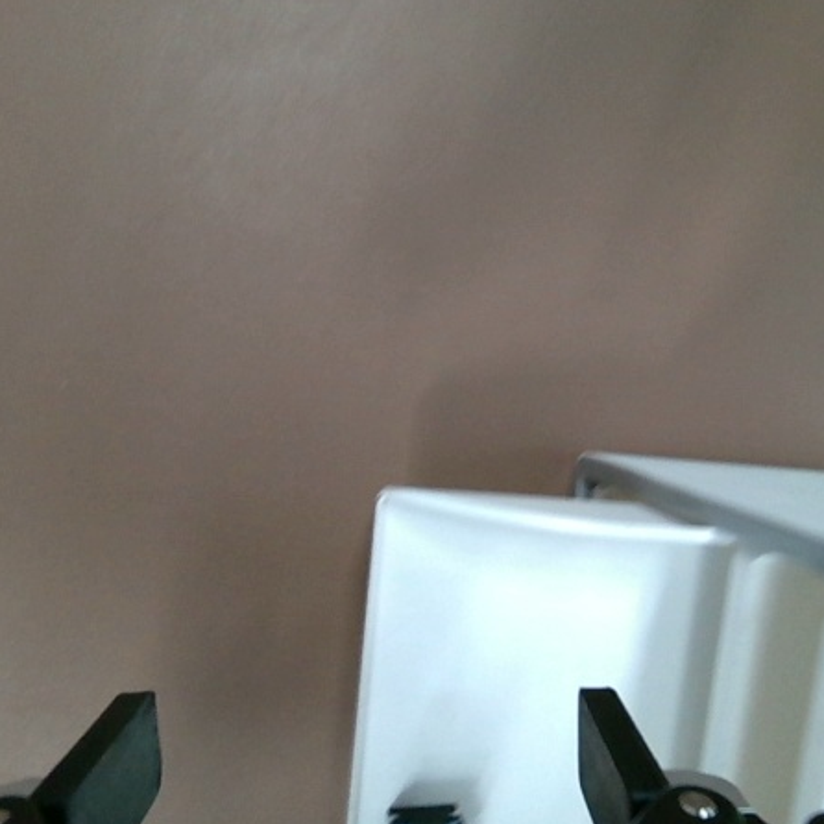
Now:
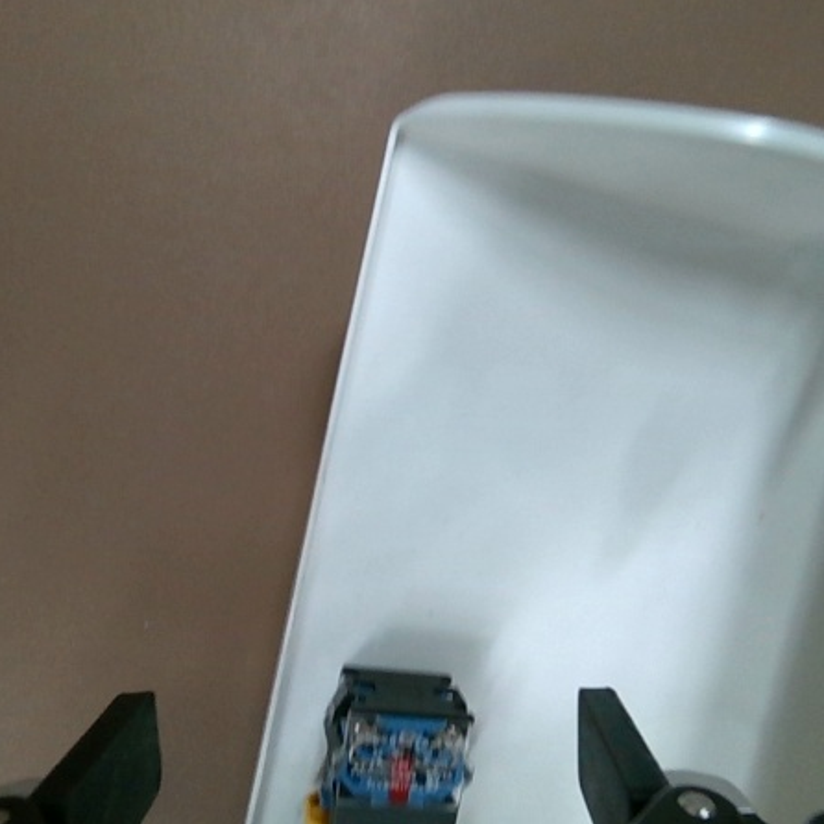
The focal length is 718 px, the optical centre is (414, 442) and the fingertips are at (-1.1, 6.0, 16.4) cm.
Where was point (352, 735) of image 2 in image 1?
out of view
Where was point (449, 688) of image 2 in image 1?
[455, 815]
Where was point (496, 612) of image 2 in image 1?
[481, 761]
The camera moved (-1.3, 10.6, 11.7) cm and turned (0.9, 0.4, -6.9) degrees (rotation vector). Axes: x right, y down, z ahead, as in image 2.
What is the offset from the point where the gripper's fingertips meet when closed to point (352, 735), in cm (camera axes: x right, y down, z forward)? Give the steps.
In image 1: out of view, so can't triangulate
Estimated depth ≈ 17.1 cm
Right of the camera = (x - centre x) × depth / focal length = (352 - 414) × 17.1 / 718 = -1.5 cm
Down from the camera = (y - centre y) × depth / focal length = (735 - 442) × 17.1 / 718 = 7.0 cm
From the fingertips = (right, down, depth) - fingertips = (-1.5, 7.0, 17.1) - (-1.1, 6.0, 16.4) = (-0.4, 1.0, 0.7) cm
Between the fingers? maybe
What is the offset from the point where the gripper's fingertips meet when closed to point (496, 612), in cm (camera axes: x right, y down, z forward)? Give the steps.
In image 1: (481, 761)
Lens distortion: small
Corrected for the turn = (481, 761) rotated by (-0.9, -0.4, 6.9) degrees = (437, 780)
Shift in y = 780 - 612 = 168 px
Pixels from centre = 780 - 442 = 338 px
Depth = (focal length × move down - pixels from centre × move ahead) / shift = (718 × 10.6 - 338 × 11.7) / 168 = (7610.8 - 3954.6) / 168 = 3656.2 / 168 = 21.8 cm
Right of the camera = (x - centre x) × depth / focal length = (496 - 414) × 21.8 / 718 = 2.5 cm
Down from the camera = (y - centre y) × depth / focal length = (612 - 442) × 21.8 / 718 = 5.2 cm
From the fingertips = (right, down, depth) - fingertips = (2.5, 5.2, 21.8) - (-1.1, 6.0, 16.4) = (3.6, -0.8, 5.4) cm
Between the fingers? no
